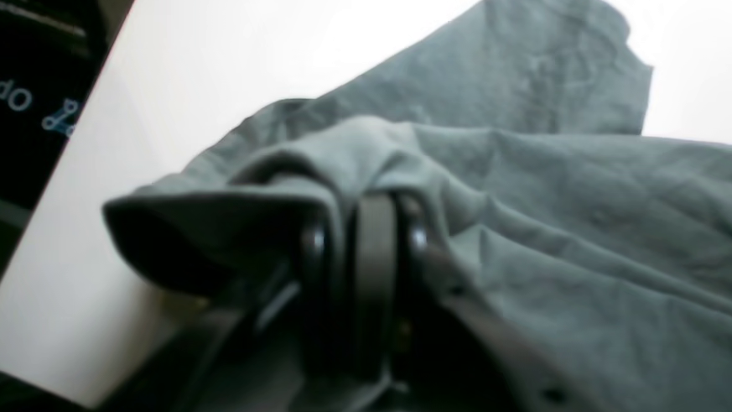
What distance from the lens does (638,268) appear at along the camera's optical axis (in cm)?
23.1

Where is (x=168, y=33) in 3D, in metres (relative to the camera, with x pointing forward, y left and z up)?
(0.304, 0.129, 0.112)

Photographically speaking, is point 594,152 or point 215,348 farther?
point 594,152

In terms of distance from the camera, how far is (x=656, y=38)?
0.296 m

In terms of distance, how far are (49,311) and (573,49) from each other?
1.126 feet

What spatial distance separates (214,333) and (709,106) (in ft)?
1.066

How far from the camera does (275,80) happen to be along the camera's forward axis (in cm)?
29.4

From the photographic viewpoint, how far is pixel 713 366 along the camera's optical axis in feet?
0.725

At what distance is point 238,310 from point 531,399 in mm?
48

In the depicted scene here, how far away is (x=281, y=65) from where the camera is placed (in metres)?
0.296

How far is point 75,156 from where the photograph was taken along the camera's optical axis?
28.3 cm

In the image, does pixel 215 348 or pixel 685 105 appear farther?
pixel 685 105

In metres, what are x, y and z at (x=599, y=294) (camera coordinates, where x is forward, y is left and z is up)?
(0.229, -0.117, -0.045)

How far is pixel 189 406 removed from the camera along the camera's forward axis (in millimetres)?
57

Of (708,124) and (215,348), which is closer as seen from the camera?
(215,348)

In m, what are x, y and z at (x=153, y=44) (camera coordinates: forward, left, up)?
(0.302, 0.139, 0.104)

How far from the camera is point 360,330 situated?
0.312ft

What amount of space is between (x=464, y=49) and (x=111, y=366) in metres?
0.272

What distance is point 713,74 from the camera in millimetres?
290

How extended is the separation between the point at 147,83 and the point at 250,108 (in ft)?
0.230
